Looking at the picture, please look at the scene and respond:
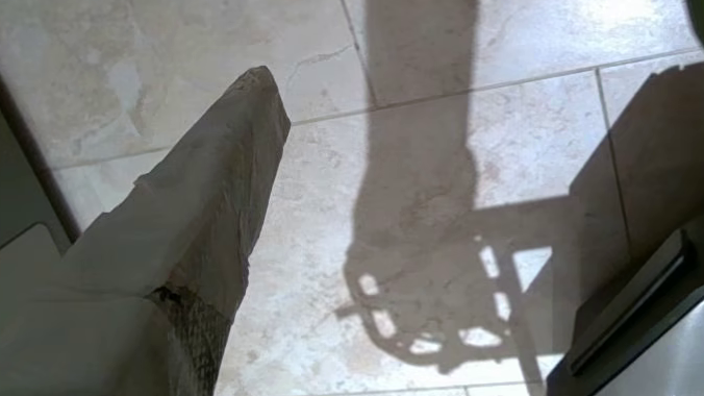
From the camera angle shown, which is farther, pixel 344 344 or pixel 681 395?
pixel 344 344

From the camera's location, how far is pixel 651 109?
55.4 cm

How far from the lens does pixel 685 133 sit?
551 millimetres

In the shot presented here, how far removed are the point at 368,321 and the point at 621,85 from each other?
1.265ft

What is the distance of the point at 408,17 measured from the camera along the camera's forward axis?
1.946 ft

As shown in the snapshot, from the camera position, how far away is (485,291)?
2.295 feet

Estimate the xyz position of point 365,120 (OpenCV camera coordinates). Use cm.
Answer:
(1.3, -7.5, 65.6)

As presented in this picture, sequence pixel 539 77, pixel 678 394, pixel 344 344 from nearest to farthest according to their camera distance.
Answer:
pixel 678 394 → pixel 539 77 → pixel 344 344

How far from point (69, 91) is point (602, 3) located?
533 millimetres

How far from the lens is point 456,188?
65.7 cm

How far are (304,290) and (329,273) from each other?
4.1cm

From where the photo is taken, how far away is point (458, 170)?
0.647 metres

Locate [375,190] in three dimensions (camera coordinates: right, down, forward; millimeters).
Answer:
(25, -8, 690)

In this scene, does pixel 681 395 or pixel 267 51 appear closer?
pixel 681 395

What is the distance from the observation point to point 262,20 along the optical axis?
63.6 centimetres

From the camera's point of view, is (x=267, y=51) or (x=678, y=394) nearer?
(x=678, y=394)

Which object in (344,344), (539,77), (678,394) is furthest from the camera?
(344,344)

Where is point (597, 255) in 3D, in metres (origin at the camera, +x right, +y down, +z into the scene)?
(0.238, 0.057, 0.633)

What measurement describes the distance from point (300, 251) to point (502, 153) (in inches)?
10.09

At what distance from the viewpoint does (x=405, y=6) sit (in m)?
0.590

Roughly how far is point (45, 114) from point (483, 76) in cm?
46.3

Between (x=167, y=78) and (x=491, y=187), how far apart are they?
33.5 cm

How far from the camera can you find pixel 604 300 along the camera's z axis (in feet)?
2.053
